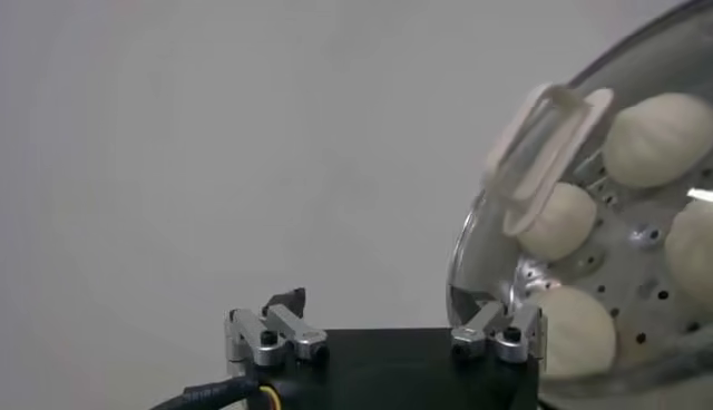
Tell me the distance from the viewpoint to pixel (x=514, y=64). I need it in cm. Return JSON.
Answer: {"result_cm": 56.1}
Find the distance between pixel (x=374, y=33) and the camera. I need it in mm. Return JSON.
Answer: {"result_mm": 543}
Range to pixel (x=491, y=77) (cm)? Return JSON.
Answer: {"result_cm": 56.3}
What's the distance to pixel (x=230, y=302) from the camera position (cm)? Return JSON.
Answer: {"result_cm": 59.2}
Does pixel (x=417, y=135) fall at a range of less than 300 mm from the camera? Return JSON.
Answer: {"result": false}
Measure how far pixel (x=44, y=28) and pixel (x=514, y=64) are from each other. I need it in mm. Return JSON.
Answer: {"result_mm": 695}
